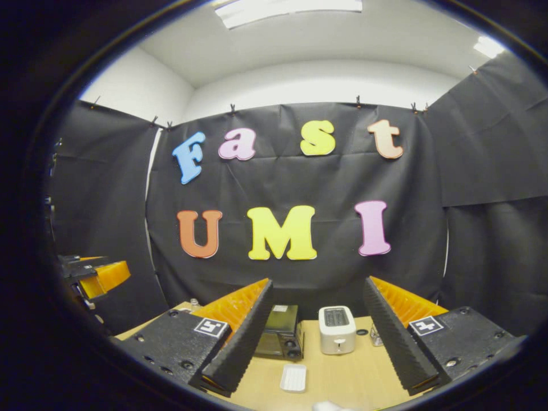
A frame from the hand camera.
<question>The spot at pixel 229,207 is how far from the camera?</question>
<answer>0.993 meters.</answer>
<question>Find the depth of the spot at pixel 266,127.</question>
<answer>1.028 meters.</answer>
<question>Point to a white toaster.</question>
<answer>337,330</answer>
